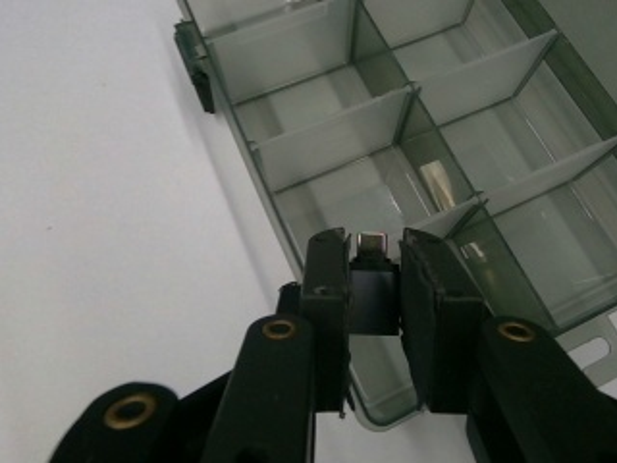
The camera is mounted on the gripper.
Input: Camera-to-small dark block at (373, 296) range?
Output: about 0.09 m
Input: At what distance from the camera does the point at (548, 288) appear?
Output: about 0.17 m
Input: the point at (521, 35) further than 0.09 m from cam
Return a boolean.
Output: true
